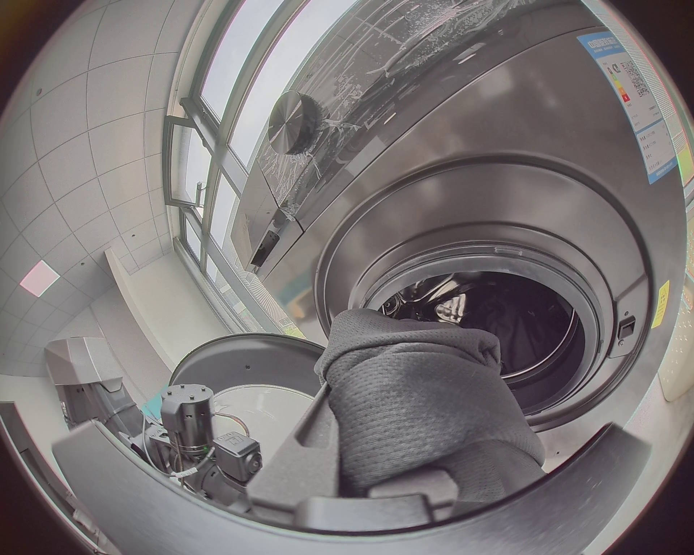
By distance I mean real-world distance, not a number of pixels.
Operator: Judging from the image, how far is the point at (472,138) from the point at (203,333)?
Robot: 388.0 centimetres
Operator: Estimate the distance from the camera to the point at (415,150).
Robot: 11.3 centimetres
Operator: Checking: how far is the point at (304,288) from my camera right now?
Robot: 28.4 centimetres
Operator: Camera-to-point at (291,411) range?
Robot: 26.0 centimetres
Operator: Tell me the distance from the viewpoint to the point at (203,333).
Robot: 273.9 centimetres
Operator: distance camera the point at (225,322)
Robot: 314.3 centimetres
